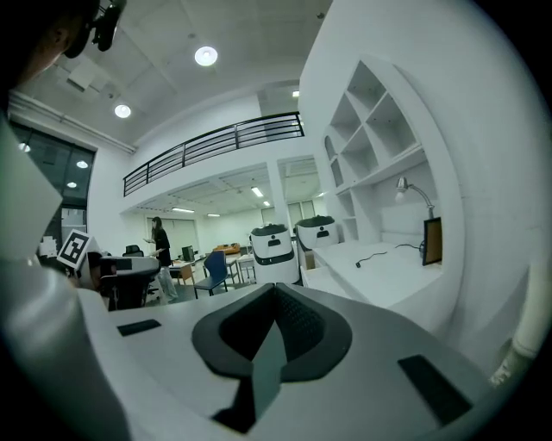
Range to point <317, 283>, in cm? 78
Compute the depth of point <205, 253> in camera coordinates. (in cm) 601
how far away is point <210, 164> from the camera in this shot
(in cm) 254
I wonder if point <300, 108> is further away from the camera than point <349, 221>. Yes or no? yes
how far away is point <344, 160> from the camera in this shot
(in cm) 97
